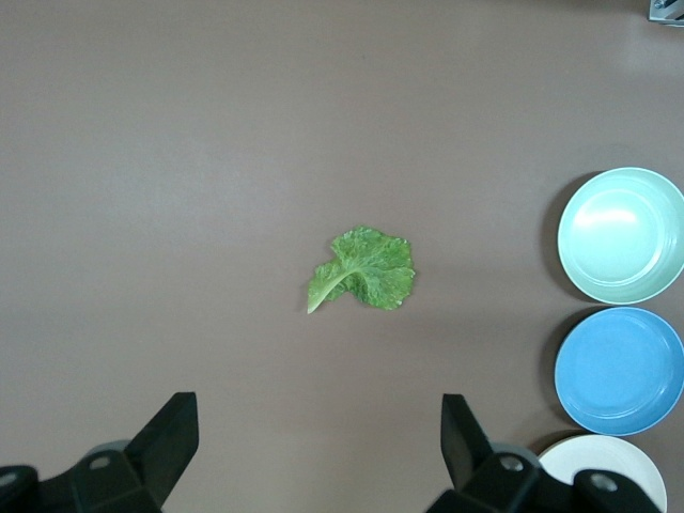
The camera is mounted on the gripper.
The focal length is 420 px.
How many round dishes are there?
There are three round dishes.
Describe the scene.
A green leaf lies near the middle of a plain, greyish-brown surface. Three round dishes in pale green, blue and white are lined up along the right side. Two black gripper fingers reach in from the bottom edge.
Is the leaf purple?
No, the leaf is green.
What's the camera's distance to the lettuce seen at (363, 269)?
60.5 centimeters
